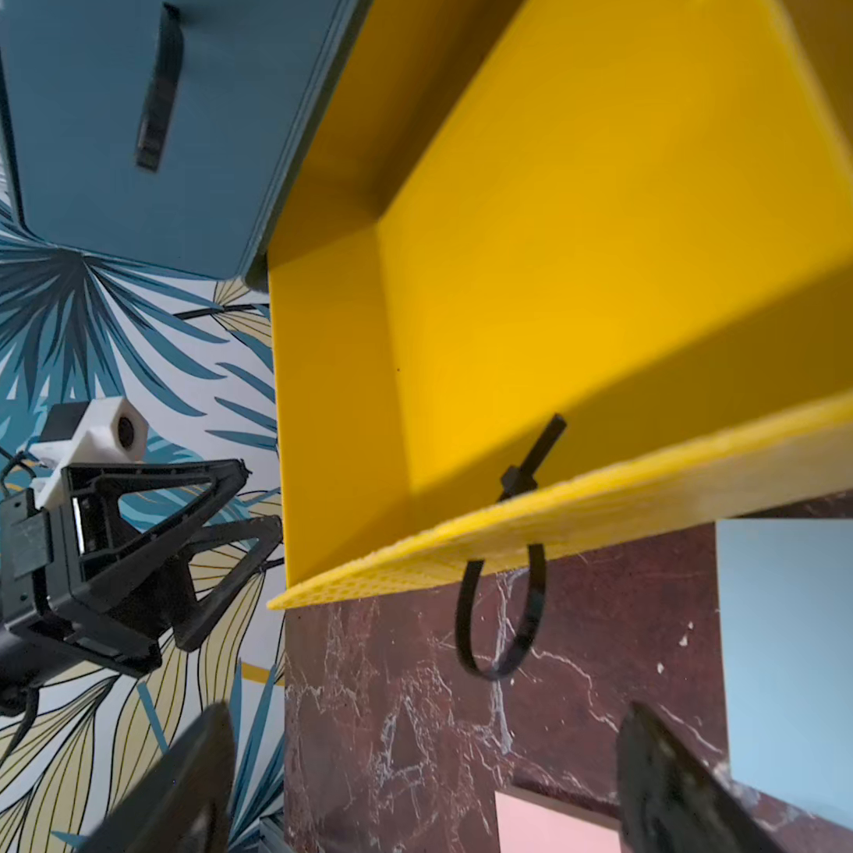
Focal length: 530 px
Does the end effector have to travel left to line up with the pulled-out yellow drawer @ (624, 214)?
no
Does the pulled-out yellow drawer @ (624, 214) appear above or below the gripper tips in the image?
above
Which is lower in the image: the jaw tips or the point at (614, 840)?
the point at (614, 840)
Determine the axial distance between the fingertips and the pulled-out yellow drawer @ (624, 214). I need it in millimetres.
111
